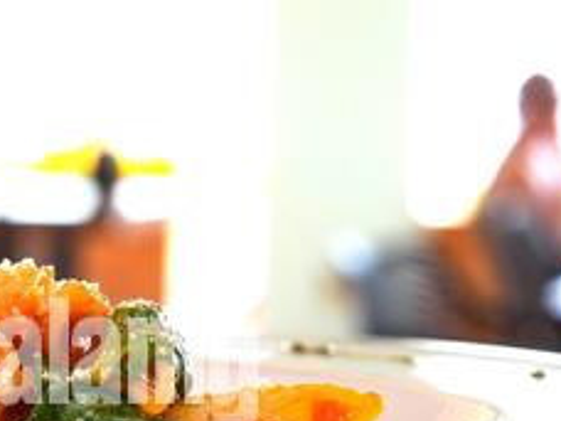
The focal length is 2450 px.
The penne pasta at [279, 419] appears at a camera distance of 56.7 cm.
